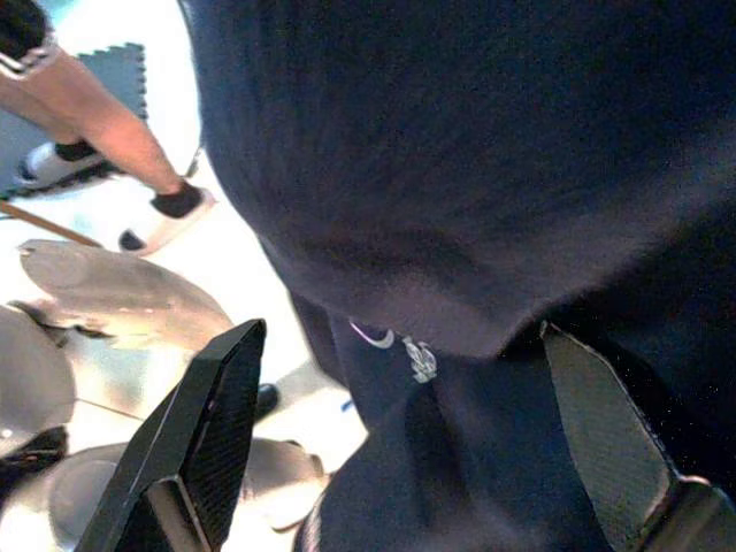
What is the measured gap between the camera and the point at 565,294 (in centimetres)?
8.3

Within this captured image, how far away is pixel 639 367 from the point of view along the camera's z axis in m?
0.079

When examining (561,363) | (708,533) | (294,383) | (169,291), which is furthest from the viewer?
(294,383)

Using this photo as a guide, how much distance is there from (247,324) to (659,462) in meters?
0.078

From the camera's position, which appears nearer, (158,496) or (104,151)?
(158,496)

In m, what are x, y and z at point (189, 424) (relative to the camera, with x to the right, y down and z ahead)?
(-0.029, 0.026, 0.075)

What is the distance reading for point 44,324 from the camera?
0.381 m

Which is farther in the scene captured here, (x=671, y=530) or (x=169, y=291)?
(x=169, y=291)

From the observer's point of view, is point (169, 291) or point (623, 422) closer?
point (623, 422)

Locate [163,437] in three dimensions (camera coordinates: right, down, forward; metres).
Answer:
(-0.032, 0.027, 0.073)

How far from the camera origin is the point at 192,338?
56.7 cm

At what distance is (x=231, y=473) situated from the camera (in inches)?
3.32

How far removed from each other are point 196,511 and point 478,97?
0.073 metres

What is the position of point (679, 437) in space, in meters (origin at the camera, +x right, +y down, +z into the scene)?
(0.046, 0.025, 0.068)

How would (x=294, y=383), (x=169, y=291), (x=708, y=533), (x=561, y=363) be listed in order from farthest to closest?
(x=294, y=383)
(x=169, y=291)
(x=561, y=363)
(x=708, y=533)

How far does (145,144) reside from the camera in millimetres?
931

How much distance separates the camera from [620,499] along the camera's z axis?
0.077 m

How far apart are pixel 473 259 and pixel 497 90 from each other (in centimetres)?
3.1

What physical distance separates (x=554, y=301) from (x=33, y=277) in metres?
0.408

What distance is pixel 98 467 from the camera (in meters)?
0.299

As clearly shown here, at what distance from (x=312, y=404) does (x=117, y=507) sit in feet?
2.781

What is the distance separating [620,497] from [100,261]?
46.6 cm

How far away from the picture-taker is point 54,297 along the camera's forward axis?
1.243 feet
